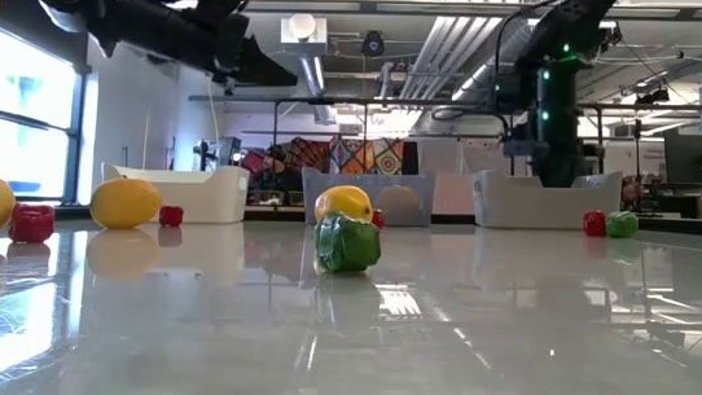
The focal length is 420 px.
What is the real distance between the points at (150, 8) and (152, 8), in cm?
0.1
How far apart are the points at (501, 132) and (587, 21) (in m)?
0.19
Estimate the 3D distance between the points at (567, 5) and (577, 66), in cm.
8.7
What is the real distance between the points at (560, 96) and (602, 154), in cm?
12.7
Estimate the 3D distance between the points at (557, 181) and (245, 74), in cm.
45.6
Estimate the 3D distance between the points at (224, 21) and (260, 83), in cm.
10.0
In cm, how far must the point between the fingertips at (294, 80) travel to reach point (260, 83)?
4.7
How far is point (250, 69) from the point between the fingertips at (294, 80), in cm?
5.8
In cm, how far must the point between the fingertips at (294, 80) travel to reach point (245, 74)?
6.6
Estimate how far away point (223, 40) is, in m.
0.41
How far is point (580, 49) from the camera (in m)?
0.62
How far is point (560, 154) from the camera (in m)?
0.60
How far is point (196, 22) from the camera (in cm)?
46.8
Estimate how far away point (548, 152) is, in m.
0.57
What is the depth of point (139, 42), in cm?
45.9
